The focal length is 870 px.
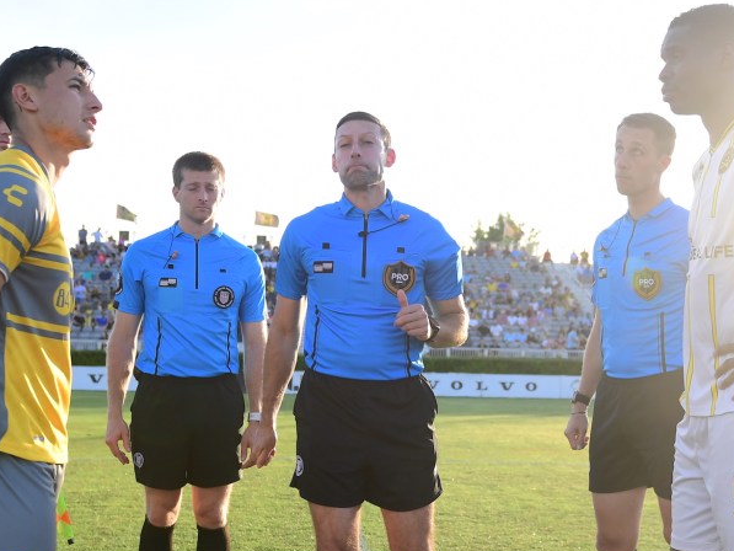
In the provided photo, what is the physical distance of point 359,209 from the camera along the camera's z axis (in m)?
4.30

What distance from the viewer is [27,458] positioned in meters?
2.47

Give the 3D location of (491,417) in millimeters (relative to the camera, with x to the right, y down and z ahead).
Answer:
(2826, 3248, 19865)

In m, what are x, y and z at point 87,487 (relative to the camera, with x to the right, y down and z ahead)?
(-3.05, 2.32, 9.30)

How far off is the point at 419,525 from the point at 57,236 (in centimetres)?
225

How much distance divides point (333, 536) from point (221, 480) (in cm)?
114

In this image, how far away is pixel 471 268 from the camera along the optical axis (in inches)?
1816

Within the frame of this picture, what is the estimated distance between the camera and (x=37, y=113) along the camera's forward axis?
8.90ft

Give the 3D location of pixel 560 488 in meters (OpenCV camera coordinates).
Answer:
(2.23, 2.47, 10.08)

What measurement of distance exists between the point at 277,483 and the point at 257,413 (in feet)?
17.4

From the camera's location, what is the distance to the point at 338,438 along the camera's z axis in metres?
4.00

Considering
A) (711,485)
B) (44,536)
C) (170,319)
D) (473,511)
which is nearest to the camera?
(44,536)

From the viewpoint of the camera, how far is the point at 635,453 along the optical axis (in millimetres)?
4463

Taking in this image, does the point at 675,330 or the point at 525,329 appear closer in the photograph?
the point at 675,330

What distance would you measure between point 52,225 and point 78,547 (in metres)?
4.80

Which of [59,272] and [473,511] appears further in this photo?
[473,511]

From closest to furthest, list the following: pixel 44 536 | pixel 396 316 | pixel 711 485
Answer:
pixel 44 536
pixel 711 485
pixel 396 316

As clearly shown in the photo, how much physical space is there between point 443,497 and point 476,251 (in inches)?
1663

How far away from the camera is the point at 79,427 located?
15122 millimetres

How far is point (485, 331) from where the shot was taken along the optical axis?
35363 millimetres

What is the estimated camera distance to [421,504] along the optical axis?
398 cm

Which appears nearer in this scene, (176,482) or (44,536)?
(44,536)

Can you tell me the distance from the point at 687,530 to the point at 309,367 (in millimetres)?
1901
